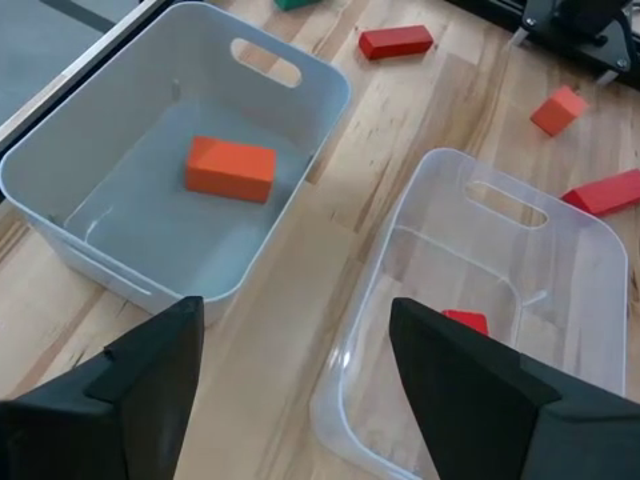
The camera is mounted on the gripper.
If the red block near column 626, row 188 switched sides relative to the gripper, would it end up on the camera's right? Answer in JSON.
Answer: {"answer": "no"}
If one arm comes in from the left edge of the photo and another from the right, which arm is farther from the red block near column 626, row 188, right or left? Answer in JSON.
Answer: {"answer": "left"}
